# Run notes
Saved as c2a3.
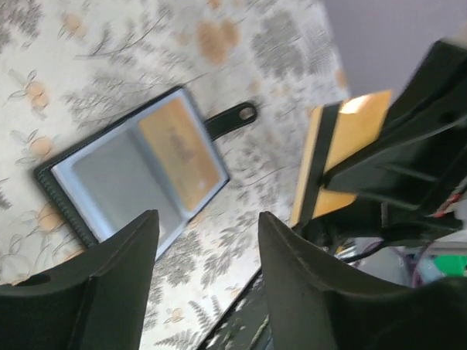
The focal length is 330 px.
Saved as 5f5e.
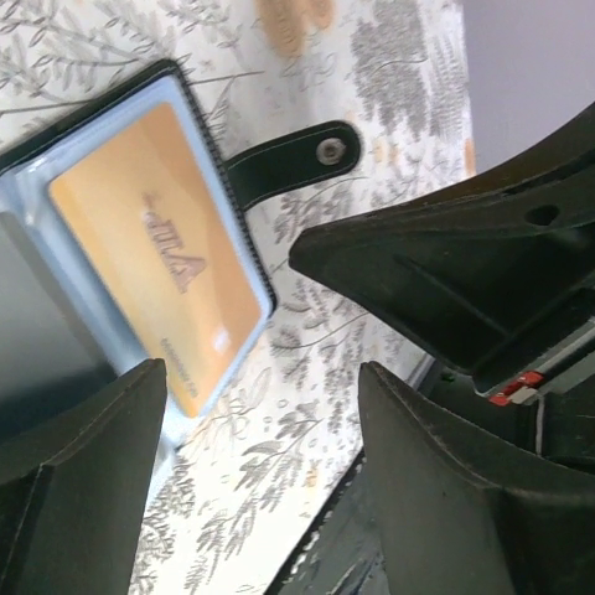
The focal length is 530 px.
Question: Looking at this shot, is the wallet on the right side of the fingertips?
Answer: Nope.

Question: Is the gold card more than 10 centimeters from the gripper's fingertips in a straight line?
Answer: Nope.

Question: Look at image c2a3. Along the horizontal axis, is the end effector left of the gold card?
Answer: Nope.

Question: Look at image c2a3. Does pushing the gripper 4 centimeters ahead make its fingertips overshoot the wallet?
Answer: Nope.

